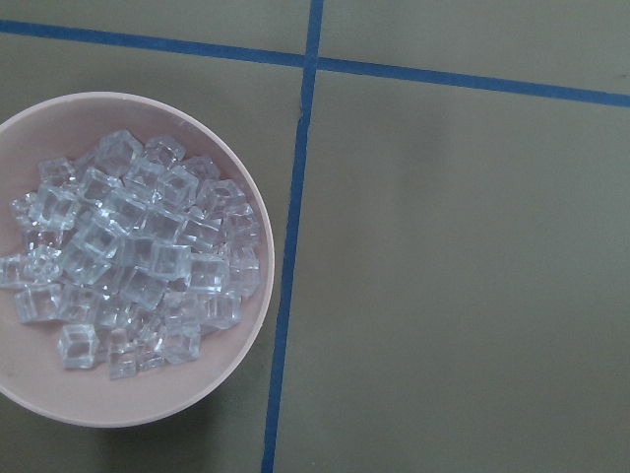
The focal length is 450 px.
Would you say the spot at [163, 61] sits under 20 centimeters away from the camera?
no
Report the point-to-point distance between the spot at [163, 61] and the spot at [586, 41]. Answer in a sentence.
The 3D distance between the spot at [163, 61] and the spot at [586, 41] comes to 34.9 centimeters.
Is the gap between the camera and the spot at [263, 338] smaller than 20 centimeters?
no
Judging from the image, how far is the spot at [589, 349] from the spot at [497, 52]? Answer in a sentence.
A string stretched from the spot at [589, 349] to the spot at [497, 52] would measure 26.4 centimeters.
camera to the spot at [586, 41] distance pls
Answer in a sentence.
Looking through the camera, the spot at [586, 41] is about 37.9 centimeters away.
If I'm looking through this camera, how far away is the spot at [547, 116]? Answer in a sentence.
Along the camera's viewing axis, the spot at [547, 116] is 38.1 centimeters out.
The spot at [497, 52] is how far from the camera? Answer in a sentence.
The distance from the camera to the spot at [497, 52] is 37.7 centimeters.
In this picture, how far from the camera is the spot at [482, 361]? Answer in a sentence.
The scene depth at the spot at [482, 361] is 38.7 centimeters.
